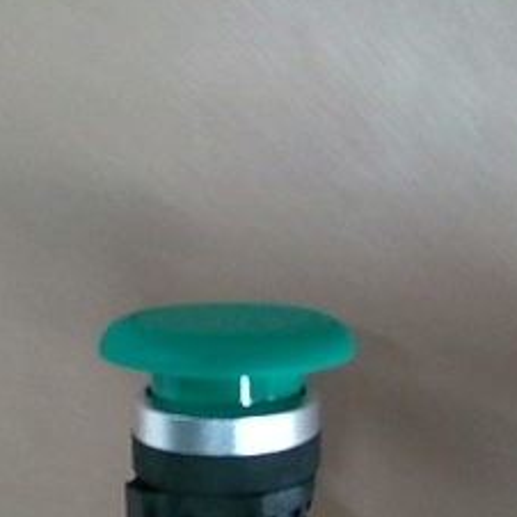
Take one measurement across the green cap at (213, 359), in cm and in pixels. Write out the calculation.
Real span ≈ 3.6 cm
Endpoints: (108, 359), (346, 359)
Apparent span = 346 - 108 = 238 px
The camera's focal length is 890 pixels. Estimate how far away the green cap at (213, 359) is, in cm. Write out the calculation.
Distance = focal length · real span / apparent span = 890 · 3.6 / 238 = 13.5 cm
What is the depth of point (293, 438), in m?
0.130
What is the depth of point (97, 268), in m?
0.178
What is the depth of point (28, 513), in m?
0.188
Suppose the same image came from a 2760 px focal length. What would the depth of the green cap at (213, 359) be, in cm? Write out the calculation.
Distance = focal length · real span / apparent span = 2760 · 3.6 / 238 = 41.7 cm
